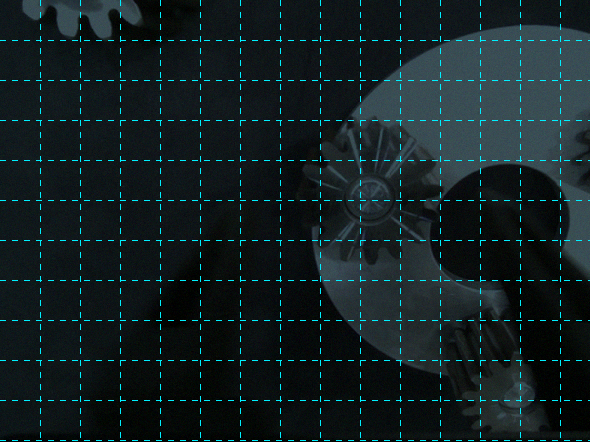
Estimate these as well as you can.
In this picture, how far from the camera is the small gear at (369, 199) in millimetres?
122 millimeters

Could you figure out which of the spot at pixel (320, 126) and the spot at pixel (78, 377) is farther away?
The spot at pixel (78, 377)

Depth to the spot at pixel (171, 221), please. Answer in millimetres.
168 millimeters

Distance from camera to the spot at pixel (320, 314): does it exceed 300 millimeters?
Nope

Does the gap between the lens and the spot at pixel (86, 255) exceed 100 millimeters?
Yep

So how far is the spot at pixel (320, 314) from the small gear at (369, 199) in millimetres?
73 millimeters

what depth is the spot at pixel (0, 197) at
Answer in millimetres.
172 millimeters

